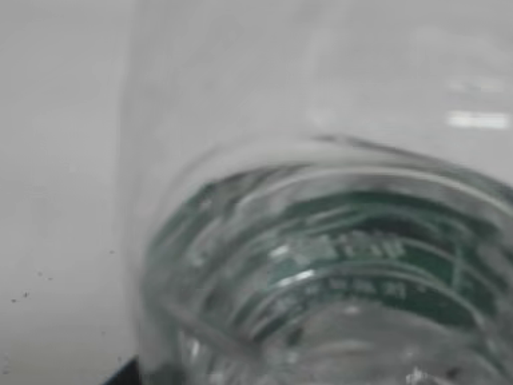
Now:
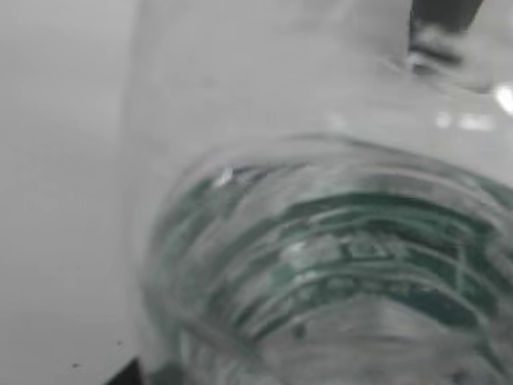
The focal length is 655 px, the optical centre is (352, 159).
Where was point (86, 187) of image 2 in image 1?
out of view
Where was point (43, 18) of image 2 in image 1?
out of view
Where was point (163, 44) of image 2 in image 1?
out of view
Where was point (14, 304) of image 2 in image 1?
out of view
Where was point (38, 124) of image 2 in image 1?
out of view
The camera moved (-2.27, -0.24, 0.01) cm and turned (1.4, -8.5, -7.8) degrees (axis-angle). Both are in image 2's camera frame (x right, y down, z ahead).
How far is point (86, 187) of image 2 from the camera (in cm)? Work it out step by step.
In image 1: out of view, so can't triangulate
Depth by eye ≈ 25.1 cm
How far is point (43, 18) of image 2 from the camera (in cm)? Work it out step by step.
In image 1: out of view, so can't triangulate
Depth by eye ≈ 38.5 cm
